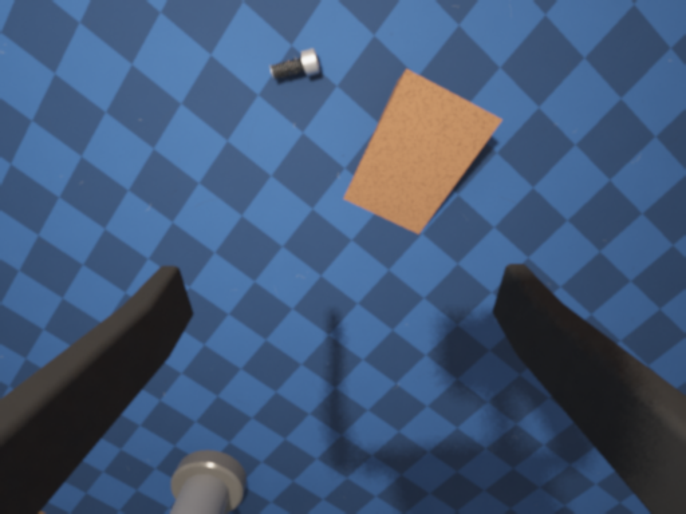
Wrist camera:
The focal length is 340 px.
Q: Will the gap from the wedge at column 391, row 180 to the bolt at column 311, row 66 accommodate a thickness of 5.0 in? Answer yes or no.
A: No.
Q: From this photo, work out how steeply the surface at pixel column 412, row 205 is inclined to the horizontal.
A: Roughly 23°.
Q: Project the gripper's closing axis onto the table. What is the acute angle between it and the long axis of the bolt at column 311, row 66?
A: Roughly 12°.
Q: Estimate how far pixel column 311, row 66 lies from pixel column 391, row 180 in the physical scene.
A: Roughly 4.5 in.
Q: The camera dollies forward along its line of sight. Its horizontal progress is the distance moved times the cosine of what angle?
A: Roughly 72°.
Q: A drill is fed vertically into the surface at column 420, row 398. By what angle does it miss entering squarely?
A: Roughly 0°.
